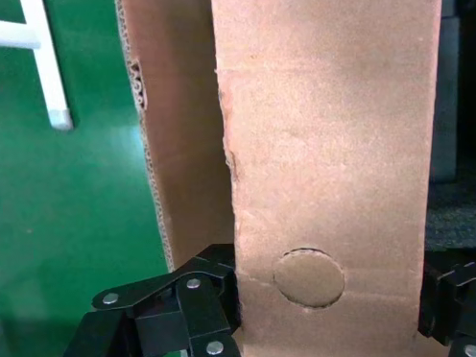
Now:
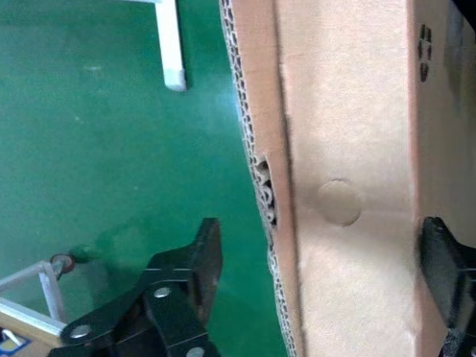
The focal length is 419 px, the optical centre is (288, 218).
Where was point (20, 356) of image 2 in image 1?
out of view
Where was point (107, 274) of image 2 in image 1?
[5, 333]
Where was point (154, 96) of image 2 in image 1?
[38, 138]
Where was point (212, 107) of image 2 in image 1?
[104, 142]
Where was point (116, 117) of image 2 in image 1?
[0, 162]
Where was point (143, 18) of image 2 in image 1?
[21, 64]
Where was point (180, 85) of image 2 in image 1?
[67, 124]
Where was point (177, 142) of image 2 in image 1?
[67, 179]
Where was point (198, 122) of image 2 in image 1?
[86, 157]
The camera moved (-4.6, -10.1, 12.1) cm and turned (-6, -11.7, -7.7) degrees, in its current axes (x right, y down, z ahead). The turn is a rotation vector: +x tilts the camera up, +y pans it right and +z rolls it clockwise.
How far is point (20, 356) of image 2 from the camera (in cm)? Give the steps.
In image 1: out of view, so can't triangulate
Depth ≈ 117.3 cm
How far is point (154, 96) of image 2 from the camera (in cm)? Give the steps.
In image 1: (38, 138)
Lens distortion: small
Corrected for the turn = (38, 138) rotated by (6, 11.7, 7.7) degrees = (152, 75)
Disparity in y = 75 - 96 = -21 px
Pixels from centre = 75 - 218 = -143 px
Depth = (focal length * move down - pixels from centre * move ahead) / disparity = (419 * (-10.1) - (-143) * 12.1) / (-21) = (-4231.9 - (-1730.3)) / (-21) = -2501.6 / (-21) = 119.1 cm
